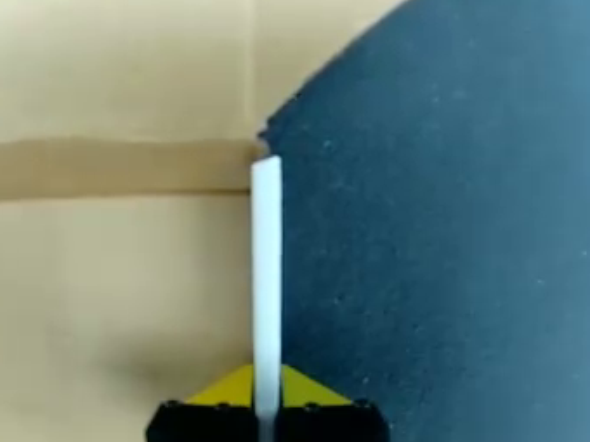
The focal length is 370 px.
Measured from the camera, point x=160, y=364 is 10.3 centimetres away.
In camera coordinates, point x=106, y=352 has a depth of 10.1 centimetres.
The distance from the camera to point x=294, y=70 is 11.2 centimetres.
